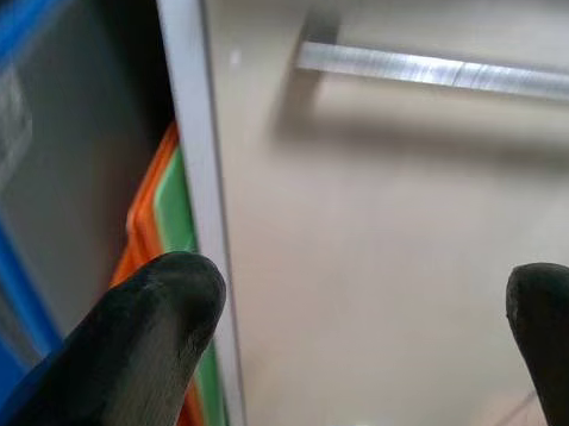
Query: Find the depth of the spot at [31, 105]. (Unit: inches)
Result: Maybe 7.6 inches.
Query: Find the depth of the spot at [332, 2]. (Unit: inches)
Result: Maybe 8.1 inches.
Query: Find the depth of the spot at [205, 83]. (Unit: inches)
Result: Maybe 9.7 inches.
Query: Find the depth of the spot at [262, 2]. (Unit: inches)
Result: Maybe 8.3 inches.
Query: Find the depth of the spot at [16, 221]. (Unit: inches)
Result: Maybe 7.7 inches.
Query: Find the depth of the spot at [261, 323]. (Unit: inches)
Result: Maybe 16.8 inches.
